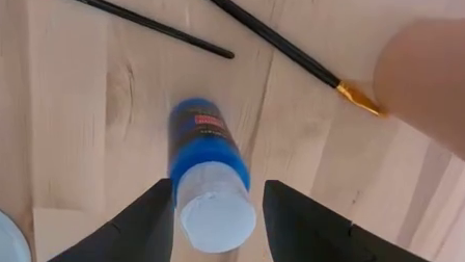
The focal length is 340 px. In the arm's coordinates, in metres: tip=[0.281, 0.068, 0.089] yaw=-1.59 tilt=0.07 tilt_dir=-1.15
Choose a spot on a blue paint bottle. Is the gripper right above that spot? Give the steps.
Blue paint bottle: at (211, 166)
Spot straight below the gripper: (224, 209)
Error right in the image ≈ -0.003 m
Error up in the image ≈ 0.011 m
Image right, in the arm's axes = (cos(yaw), sin(yaw)) = (cos(-1.59), sin(-1.59)) = (-0.019, -1.000)
Image up, in the arm's axes = (-sin(yaw), cos(yaw)) = (1.000, -0.019)
Move = error right · image right + error up · image up = -0.003 · (-0.019, -1.000) + 0.011 · (1.000, -0.019) = (0.011, 0.003) m
New position = tip + move = (0.281, 0.068) + (0.011, 0.003) = (0.292, 0.071) m
Length of the move = √(0.011² + 0.003²) = 0.011 m
Lined up (within 0.02 m)? 0.011 < 0.02, so yes
